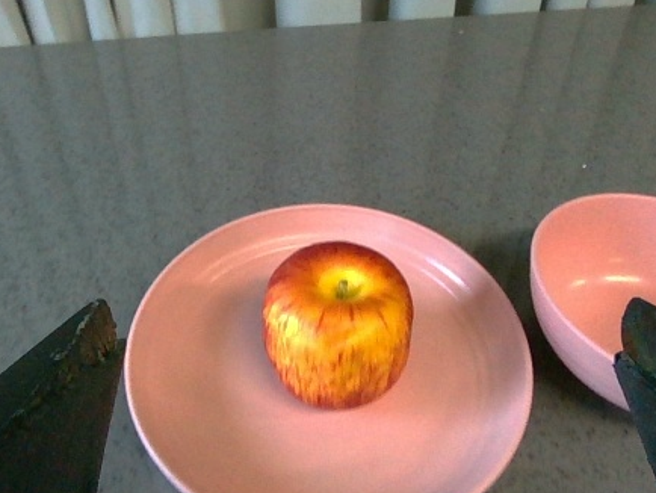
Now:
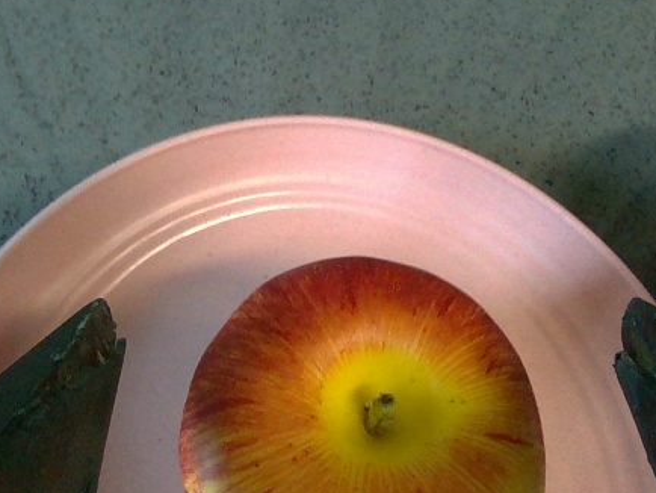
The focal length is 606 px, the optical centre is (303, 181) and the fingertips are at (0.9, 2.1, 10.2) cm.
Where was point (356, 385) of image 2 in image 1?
[333, 277]
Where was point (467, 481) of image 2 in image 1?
[370, 305]
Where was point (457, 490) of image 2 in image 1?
[365, 307]
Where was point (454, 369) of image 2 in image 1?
[372, 275]
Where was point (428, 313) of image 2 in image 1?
[366, 258]
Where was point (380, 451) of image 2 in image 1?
[339, 296]
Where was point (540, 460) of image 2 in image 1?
[403, 307]
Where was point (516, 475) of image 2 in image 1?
[390, 307]
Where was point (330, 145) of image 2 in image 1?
[346, 219]
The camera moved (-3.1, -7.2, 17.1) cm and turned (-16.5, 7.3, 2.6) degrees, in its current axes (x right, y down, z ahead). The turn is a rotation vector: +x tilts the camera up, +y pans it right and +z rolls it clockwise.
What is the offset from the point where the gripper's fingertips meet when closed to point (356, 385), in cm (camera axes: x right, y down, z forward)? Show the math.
In image 1: (333, 277)
Lens distortion: small
With the camera's turn undone = (333, 277) rotated by (16.5, -7.3, -2.6) degrees = (256, 101)
Shift in y = 101 - 385 = -284 px
Pixels from centre = 101 - 181 = -80 px
Depth = (focal length * move down - pixels from centre * move ahead) / shift = (606 * (-7.2) - (-80) * 17.1) / (-284) = (-4363.2 - (-1368)) / (-284) = -2995.2 / (-284) = 10.5 cm
Right of the camera = (x - centre x) * depth / focal length = (356 - 303) * 10.5 / 606 = 0.9 cm
Down from the camera = (y - centre y) * depth / focal length = (385 - 181) * 10.5 / 606 = 3.5 cm
From the fingertips = (right, down, depth) - fingertips = (0.9, 3.5, 10.5) - (0.9, 2.1, 10.2) = (0.0, 1.4, 0.3) cm
Would closing now pinch that exact spot? maybe
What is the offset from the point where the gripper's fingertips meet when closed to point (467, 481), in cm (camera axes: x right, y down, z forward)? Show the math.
In image 1: (370, 305)
Lens distortion: small
With the camera's turn undone = (370, 305) rotated by (16.5, -7.3, -2.6) degrees = (293, 127)
Shift in y = 127 - 481 = -354 px
Pixels from centre = 127 - 181 = -54 px
Depth = (focal length * move down - pixels from centre * move ahead) / shift = (606 * (-7.2) - (-54) * 17.1) / (-354) = (-4363.2 - (-923.4)) / (-354) = -3439.8 / (-354) = 9.7 cm
Right of the camera = (x - centre x) * depth / focal length = (467 - 303) * 9.7 / 606 = 2.6 cm
Down from the camera = (y - centre y) * depth / focal length = (481 - 181) * 9.7 / 606 = 4.8 cm
From the fingertips = (right, down, depth) - fingertips = (2.6, 4.8, 9.7) - (0.9, 2.1, 10.2) = (1.7, 2.7, -0.5) cm
Would closing now pinch that exact spot? no
